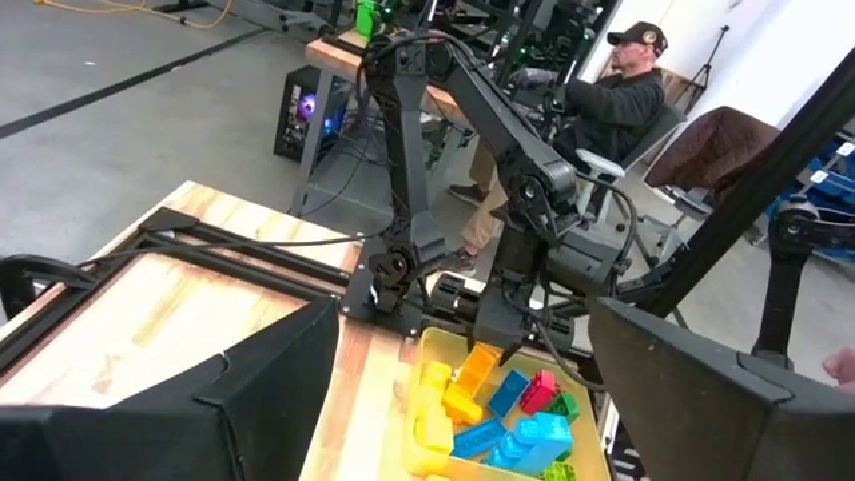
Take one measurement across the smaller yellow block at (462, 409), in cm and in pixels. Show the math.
Real size ≈ 5.7 cm
Edge pixels: (445, 394), (476, 422)
Apparent size = √((476 - 445)² + (422 - 394)²) = 42 px
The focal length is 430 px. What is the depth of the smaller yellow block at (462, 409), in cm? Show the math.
Depth = focal length · real size / apparent size = 430 · 5.7 / 42 = 58.4 cm
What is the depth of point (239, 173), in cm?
230.7
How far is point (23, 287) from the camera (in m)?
0.523
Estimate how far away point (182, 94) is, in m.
2.748
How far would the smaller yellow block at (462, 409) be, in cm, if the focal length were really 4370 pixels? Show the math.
Depth = focal length · real size / apparent size = 4370 · 5.7 / 42 = 593.1 cm
